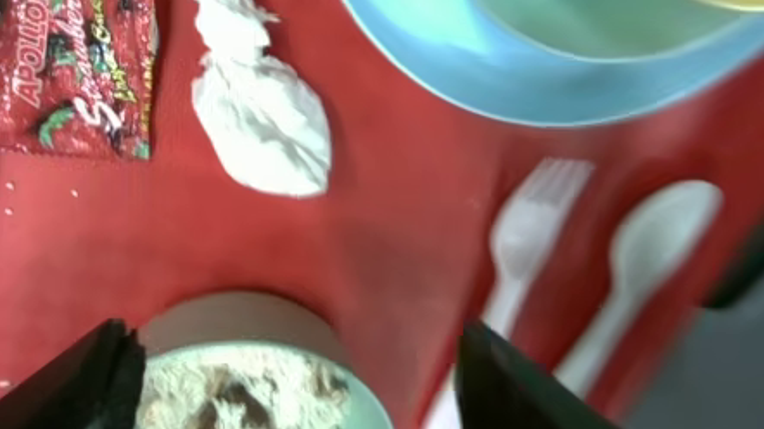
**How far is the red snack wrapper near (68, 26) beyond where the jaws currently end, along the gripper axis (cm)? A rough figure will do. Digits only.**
11

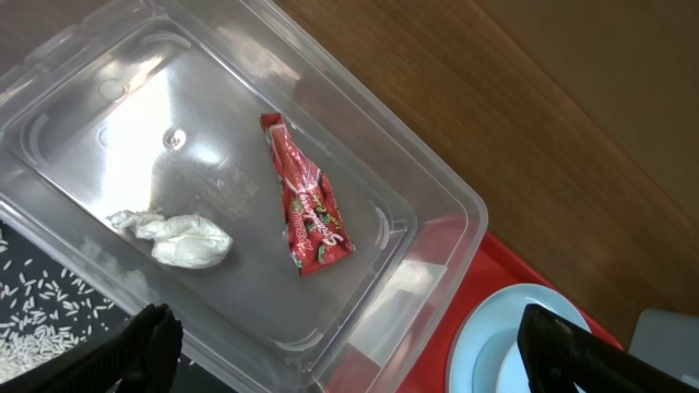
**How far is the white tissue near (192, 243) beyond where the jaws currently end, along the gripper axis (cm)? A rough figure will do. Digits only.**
14

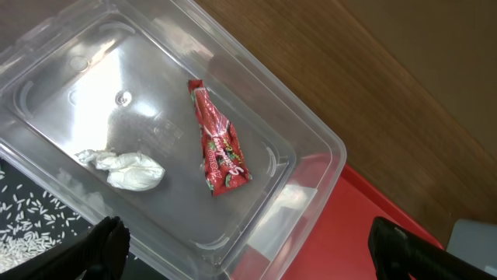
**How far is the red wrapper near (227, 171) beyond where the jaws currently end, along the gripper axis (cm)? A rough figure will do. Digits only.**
18

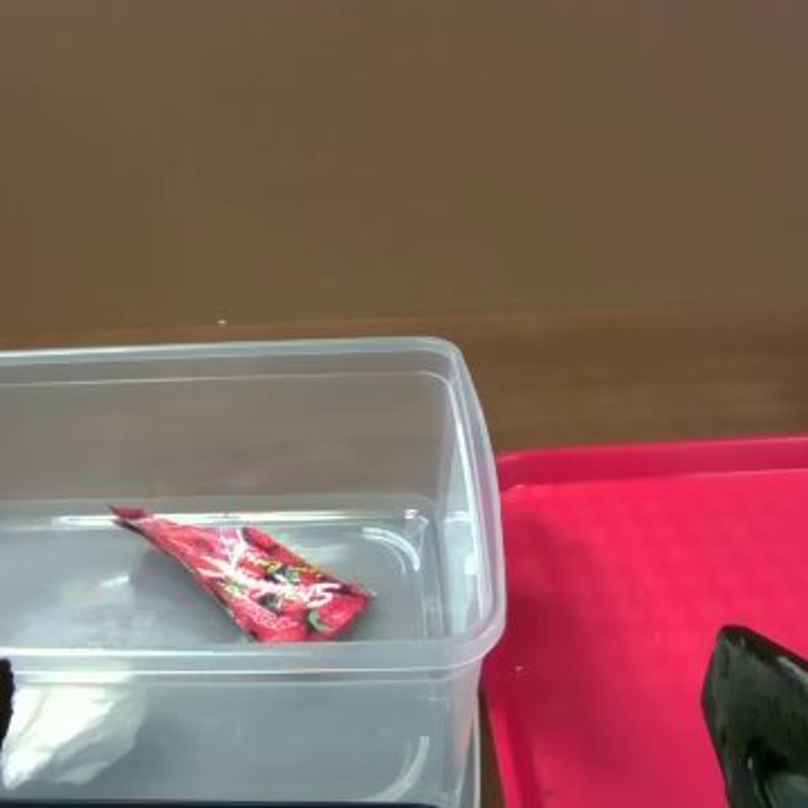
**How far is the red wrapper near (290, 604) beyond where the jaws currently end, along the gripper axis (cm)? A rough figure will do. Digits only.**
18

